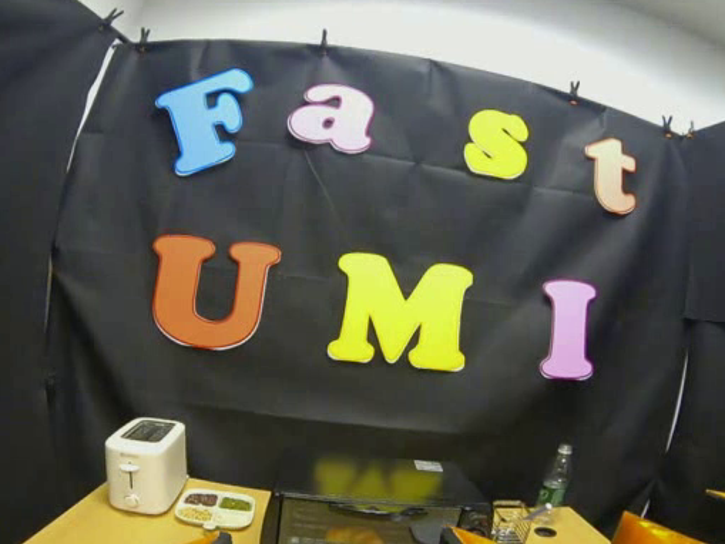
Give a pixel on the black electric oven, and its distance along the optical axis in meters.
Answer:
[361, 531], 0.520 meters

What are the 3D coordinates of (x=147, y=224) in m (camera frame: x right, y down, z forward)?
(-0.528, -0.152, 1.042)

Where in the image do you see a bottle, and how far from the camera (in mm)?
(556, 477), 778 mm

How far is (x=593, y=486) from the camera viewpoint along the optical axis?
94.2 centimetres

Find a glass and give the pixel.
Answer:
(513, 523)

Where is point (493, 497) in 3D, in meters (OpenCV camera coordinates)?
(0.339, 0.630, 0.978)

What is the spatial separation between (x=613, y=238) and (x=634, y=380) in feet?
1.404

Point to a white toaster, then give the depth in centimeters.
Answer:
[147,466], 65.0 centimeters

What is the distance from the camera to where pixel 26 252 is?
83.2 cm

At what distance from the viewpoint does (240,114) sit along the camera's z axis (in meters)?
1.132

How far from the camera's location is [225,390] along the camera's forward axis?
0.995 meters

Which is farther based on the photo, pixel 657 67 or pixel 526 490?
pixel 657 67

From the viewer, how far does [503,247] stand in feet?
3.611

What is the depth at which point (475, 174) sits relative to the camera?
1.128 meters

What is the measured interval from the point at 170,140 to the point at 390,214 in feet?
2.053

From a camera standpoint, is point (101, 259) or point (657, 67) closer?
point (101, 259)

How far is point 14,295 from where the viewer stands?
0.801 metres

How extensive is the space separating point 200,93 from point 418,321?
0.905 metres

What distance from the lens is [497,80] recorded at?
3.874 ft

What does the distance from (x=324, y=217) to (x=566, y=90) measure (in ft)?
2.800

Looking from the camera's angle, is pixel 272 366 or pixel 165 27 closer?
pixel 272 366
